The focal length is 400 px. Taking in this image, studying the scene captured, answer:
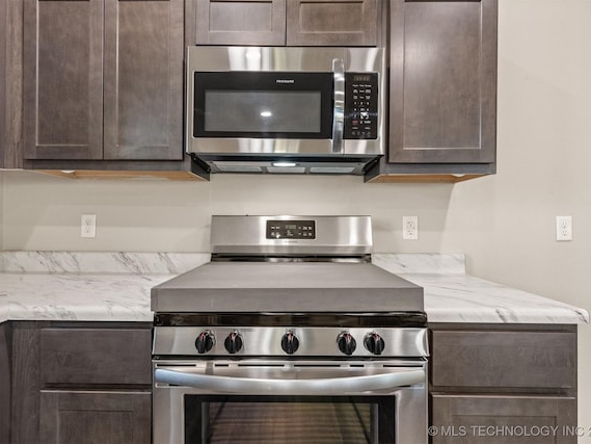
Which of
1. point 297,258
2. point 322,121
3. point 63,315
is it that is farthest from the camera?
point 297,258

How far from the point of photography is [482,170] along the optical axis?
158cm

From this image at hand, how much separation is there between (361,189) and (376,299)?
840 millimetres

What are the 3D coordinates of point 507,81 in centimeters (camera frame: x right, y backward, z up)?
(100, -190, 66)

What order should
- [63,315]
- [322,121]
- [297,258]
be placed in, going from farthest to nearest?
[297,258], [322,121], [63,315]

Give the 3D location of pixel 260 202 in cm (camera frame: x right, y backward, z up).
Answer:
(-17, -191, 9)

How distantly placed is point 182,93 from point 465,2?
3.75ft

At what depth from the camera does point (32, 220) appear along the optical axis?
1890mm

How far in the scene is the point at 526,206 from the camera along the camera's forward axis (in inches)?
75.4

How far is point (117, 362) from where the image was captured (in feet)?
3.82

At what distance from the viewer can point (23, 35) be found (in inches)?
59.8

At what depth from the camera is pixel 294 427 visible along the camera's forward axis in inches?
46.3

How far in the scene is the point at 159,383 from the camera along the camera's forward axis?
115 centimetres

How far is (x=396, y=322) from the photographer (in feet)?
3.87

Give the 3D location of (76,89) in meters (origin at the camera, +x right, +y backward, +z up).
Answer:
(-0.86, -1.53, 0.51)

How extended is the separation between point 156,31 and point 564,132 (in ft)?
6.12

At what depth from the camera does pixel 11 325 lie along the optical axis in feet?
3.84

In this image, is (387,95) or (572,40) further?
(572,40)

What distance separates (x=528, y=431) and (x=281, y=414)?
2.37 ft

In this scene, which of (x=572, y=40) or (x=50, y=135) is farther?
(x=572, y=40)

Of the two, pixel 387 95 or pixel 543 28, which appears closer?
pixel 387 95

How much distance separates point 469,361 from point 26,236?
1.97 meters

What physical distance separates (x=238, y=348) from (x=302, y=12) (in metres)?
1.25
